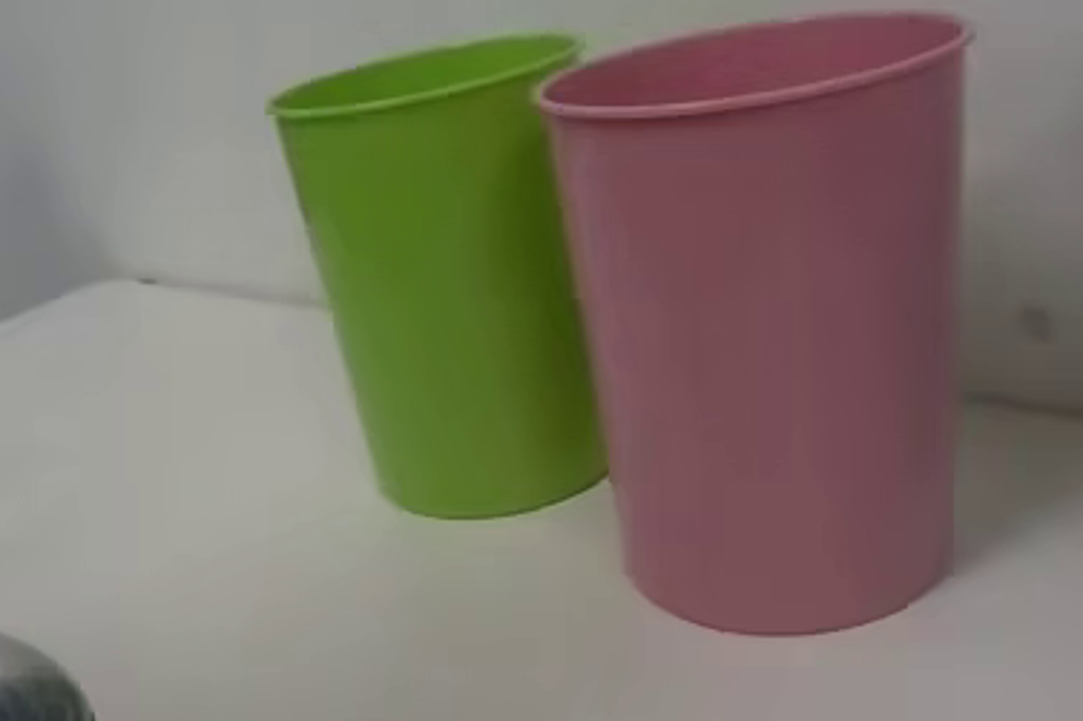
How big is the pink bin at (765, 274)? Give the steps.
Physical span ~ 26.5 cm
Edges: (748, 27), (848, 625)
Apparent span = sqrt((848 - 748)**2 + (625 - 27)**2) = 606 px
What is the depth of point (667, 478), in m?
0.46
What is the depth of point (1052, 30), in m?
0.51
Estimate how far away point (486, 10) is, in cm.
72.1
